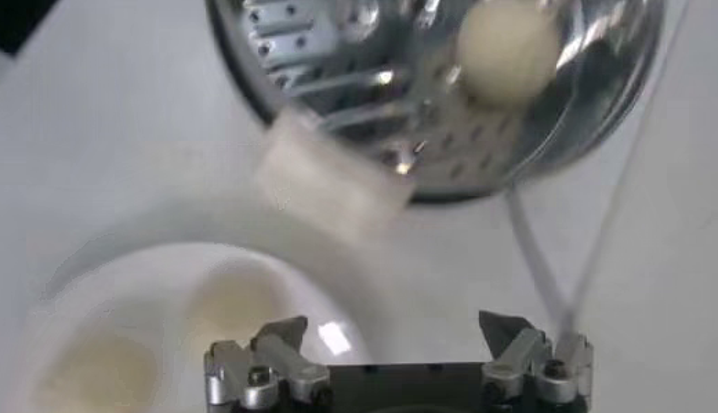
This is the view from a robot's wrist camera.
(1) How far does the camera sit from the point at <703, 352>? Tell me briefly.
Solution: 52.6 cm.
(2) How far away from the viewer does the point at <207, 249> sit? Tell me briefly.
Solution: Approximately 40.3 cm.
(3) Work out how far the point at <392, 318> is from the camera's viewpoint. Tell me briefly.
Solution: The point at <392, 318> sits about 45.2 cm away.
